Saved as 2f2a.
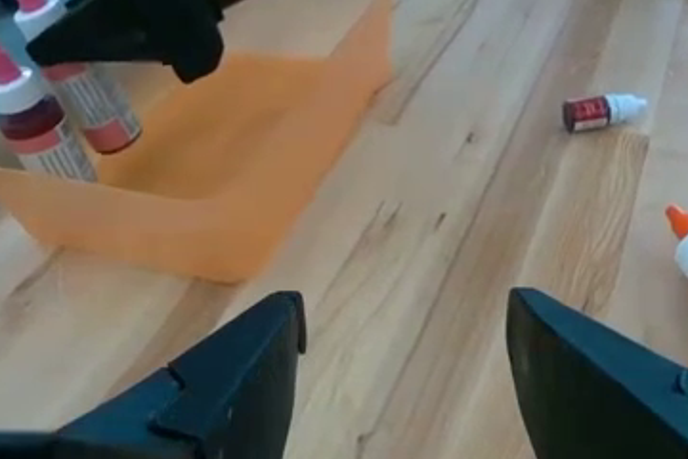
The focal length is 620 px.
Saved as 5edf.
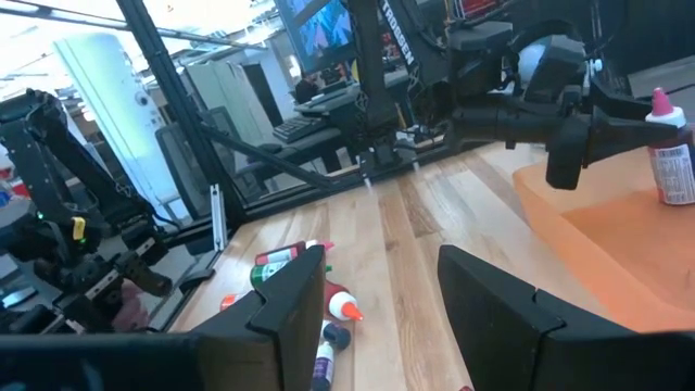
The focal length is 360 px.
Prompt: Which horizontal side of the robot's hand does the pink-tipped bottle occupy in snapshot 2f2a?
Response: Left.

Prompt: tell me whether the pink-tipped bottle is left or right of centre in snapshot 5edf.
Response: Right.

